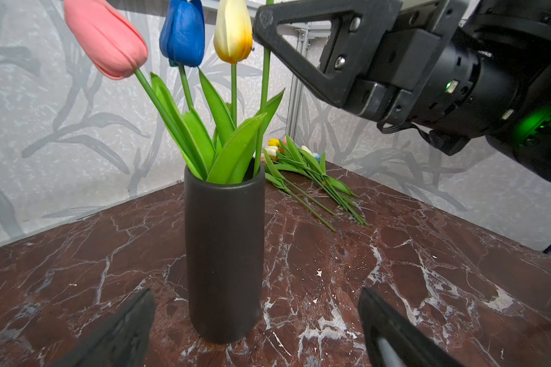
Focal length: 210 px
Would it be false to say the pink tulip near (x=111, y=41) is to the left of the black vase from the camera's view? No
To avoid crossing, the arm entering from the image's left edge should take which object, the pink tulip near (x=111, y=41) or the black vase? The pink tulip
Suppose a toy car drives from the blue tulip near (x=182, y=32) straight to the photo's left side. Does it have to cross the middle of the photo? No
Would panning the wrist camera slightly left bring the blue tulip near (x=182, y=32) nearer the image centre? Yes
